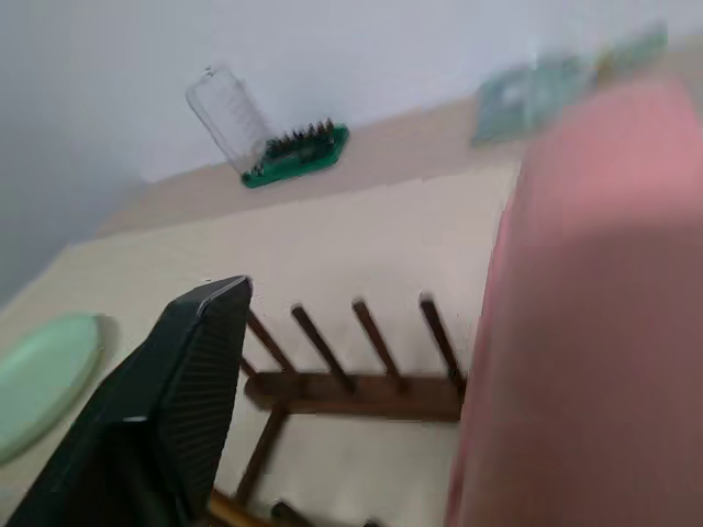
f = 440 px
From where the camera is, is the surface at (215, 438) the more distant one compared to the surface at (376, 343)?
No.
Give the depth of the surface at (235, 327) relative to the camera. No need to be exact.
Roughly 0.09 m.
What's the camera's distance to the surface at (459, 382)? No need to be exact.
Roughly 0.23 m.
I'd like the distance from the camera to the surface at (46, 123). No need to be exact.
Roughly 0.86 m.
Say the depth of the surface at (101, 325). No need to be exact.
Roughly 0.51 m.
